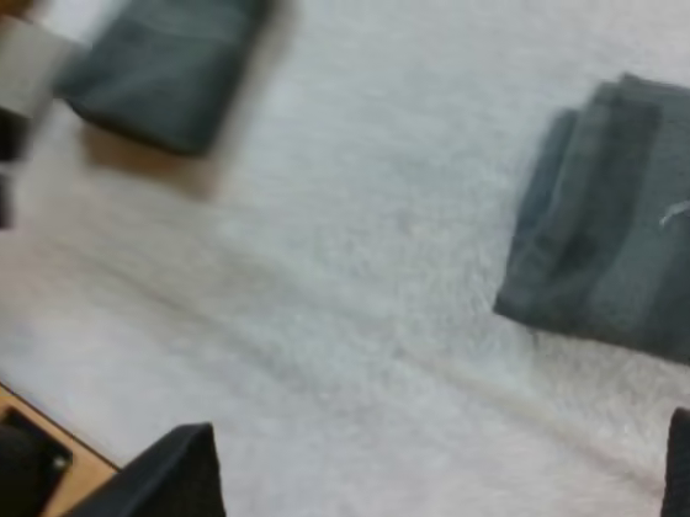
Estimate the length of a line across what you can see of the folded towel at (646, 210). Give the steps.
Real size: about 15.8 cm
Edge pixels: (637, 350), (655, 82)
Size in pixels = sqrt((655 - 637)^2 + (350 - 82)^2) = 269 px
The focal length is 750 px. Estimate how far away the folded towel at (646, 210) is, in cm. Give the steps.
Distance from the camera = focal length * real size / size in pixels = 750 * 15.8 / 269 = 44.1 cm
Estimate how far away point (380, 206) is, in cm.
51.8
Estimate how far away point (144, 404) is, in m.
0.517
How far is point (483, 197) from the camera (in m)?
0.493
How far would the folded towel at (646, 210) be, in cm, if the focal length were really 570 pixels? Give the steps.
Distance from the camera = focal length * real size / size in pixels = 570 * 15.8 / 269 = 33.5 cm
